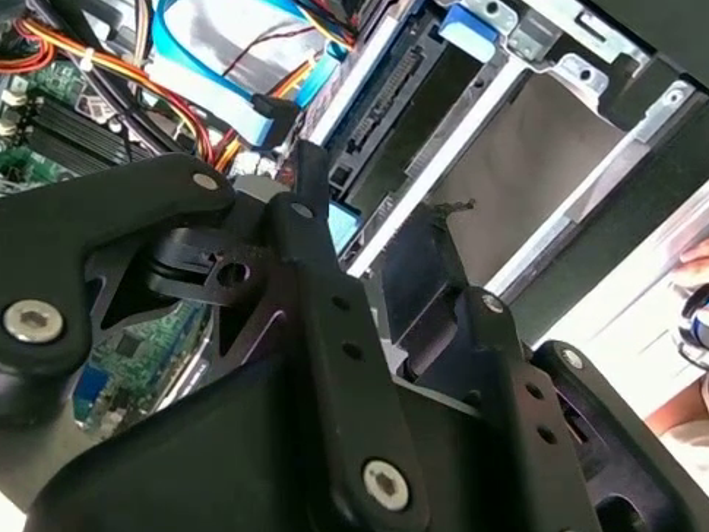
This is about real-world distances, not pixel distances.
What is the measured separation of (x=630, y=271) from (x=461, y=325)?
33.3 centimetres

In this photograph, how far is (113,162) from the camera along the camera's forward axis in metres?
0.333

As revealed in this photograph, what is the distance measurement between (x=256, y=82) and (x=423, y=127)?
0.562 feet

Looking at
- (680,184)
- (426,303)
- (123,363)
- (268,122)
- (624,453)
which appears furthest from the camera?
(123,363)

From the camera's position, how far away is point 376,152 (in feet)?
0.638

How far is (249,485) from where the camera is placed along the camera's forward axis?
0.064m

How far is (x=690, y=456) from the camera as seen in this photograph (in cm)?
61.7

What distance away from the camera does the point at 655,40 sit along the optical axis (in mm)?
155

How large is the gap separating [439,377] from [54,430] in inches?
2.94

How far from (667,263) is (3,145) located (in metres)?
0.434

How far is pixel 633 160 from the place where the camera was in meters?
0.179

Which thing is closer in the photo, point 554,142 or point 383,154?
point 383,154

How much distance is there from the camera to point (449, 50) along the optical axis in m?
0.176

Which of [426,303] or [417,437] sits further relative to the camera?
[426,303]

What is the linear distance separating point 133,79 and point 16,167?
0.512ft

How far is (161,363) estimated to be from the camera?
0.426 metres

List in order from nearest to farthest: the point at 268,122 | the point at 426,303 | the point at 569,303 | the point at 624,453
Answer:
the point at 624,453 < the point at 426,303 < the point at 268,122 < the point at 569,303

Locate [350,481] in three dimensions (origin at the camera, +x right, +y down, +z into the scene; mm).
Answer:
(-1, 23, 63)

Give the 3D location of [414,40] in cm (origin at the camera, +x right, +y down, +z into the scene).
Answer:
(1.8, -6.9, 17.6)

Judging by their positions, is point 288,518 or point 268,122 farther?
point 268,122

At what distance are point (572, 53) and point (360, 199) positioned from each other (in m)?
0.080

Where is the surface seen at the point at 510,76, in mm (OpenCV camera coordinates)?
(48, -58, 178)

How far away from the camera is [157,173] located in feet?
0.334
